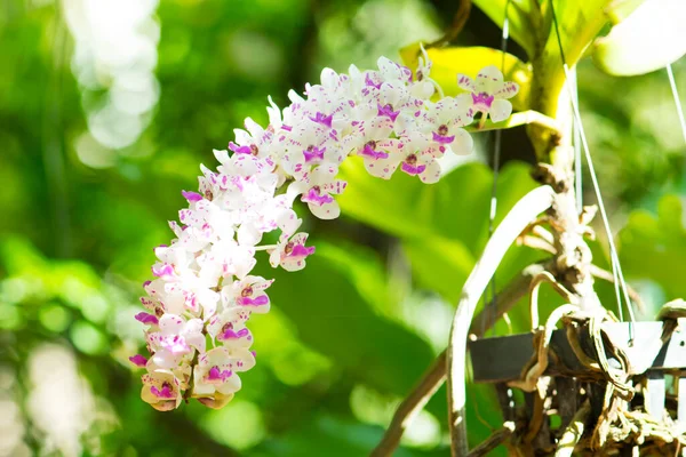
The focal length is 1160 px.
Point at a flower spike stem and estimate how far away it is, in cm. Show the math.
Location: (519, 121)
Opposite edges: (465, 127), (557, 121)
Span in the image = √((557 − 465)² + (127 − 121)²) = 92 px
Actual span ≈ 6.0 cm
Distance from the camera = focal length × actual span ÷ span in the image = 1160 × 6.0 ÷ 92 = 75.7 cm
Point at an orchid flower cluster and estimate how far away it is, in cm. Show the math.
Location: (266, 197)
Opposite edges: (136, 365), (489, 66)
Span in the image = √((489 − 136)² + (365 − 66)²) = 463 px
Actual span ≈ 26.8 cm
Distance from the camera = focal length × actual span ÷ span in the image = 1160 × 26.8 ÷ 463 = 67.1 cm
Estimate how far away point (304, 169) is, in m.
0.680
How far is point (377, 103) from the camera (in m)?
0.696
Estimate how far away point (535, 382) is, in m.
0.700
